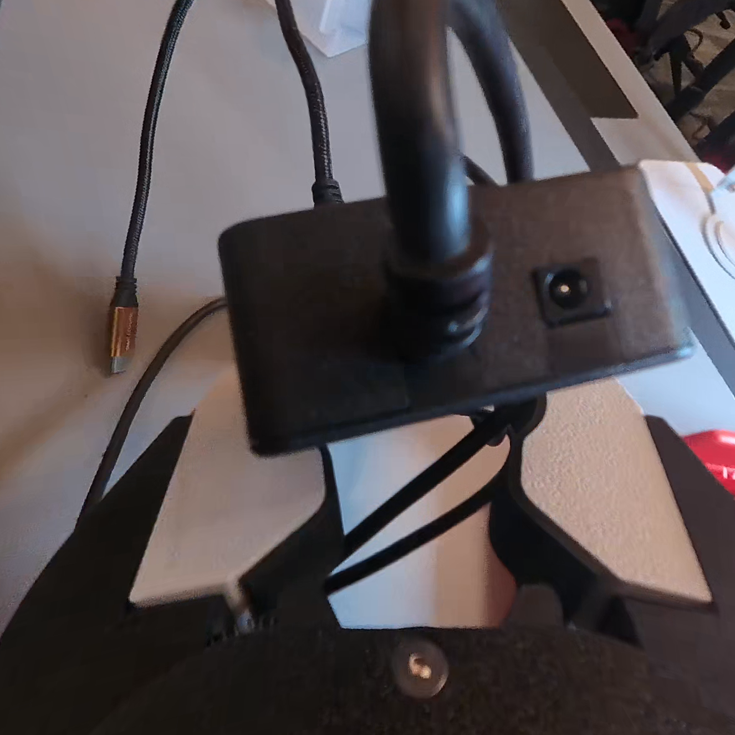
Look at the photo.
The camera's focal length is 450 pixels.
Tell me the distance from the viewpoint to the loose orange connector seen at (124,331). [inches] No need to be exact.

8 in, roughly.

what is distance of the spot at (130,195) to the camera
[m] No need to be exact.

Maybe 0.23 m.

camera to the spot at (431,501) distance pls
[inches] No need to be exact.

I'd estimate 9 in.

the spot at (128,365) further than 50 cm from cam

no

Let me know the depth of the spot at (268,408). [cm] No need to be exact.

5 cm, roughly.

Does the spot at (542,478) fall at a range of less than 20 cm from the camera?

yes

